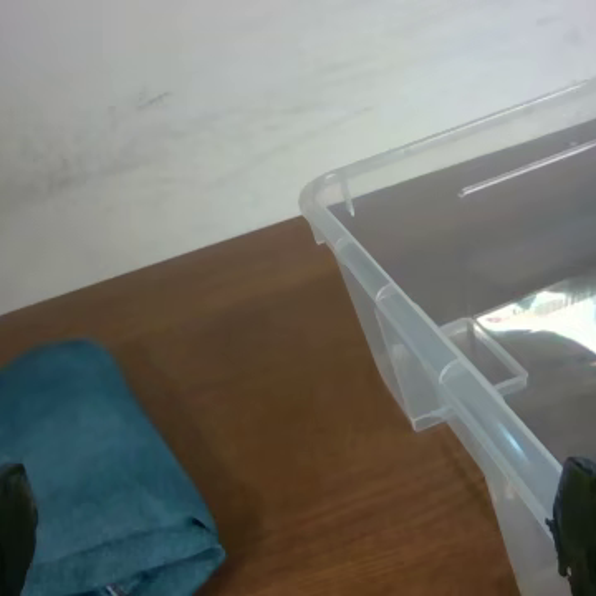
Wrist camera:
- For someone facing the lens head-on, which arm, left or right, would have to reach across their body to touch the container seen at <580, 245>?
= right
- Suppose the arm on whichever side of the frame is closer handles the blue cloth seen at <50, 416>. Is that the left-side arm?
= yes
